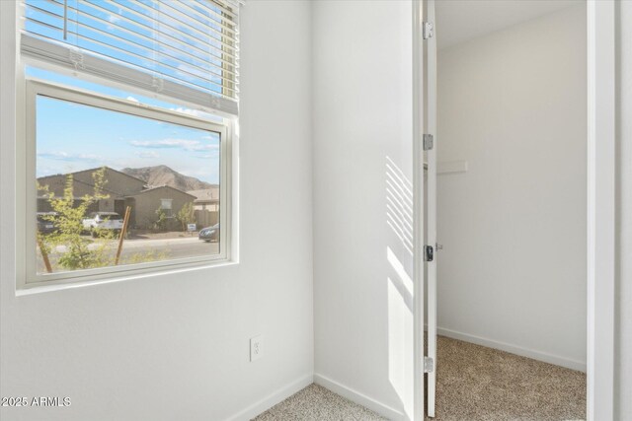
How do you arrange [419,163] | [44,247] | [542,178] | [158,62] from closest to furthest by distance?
[44,247]
[158,62]
[419,163]
[542,178]

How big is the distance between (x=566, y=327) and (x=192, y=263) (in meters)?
2.73

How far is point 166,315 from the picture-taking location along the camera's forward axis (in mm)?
1419

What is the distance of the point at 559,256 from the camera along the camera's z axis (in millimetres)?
2424

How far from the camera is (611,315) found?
1.10 meters

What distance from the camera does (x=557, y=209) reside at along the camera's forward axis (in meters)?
2.43

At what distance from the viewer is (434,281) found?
5.89 ft

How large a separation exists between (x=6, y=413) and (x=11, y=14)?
133 centimetres

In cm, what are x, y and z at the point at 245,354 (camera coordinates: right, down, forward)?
(-39, 80, 173)

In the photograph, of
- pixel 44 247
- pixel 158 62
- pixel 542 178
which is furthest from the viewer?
pixel 542 178

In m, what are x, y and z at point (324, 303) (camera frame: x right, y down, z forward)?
(0.06, 0.62, 2.10)

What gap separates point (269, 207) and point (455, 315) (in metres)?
2.18

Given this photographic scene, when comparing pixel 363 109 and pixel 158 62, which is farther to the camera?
pixel 363 109

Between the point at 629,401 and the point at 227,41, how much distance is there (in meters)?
2.33

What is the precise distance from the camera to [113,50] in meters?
1.31

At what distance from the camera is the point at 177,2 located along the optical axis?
1487mm

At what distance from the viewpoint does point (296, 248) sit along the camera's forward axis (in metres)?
2.06

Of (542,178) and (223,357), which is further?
(542,178)

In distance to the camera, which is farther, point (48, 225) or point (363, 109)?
point (363, 109)

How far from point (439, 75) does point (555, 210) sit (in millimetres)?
1625

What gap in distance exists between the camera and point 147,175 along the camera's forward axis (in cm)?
146

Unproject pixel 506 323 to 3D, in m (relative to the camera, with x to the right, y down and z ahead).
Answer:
(1.61, 0.96, 2.65)

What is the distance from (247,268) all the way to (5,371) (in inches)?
38.9
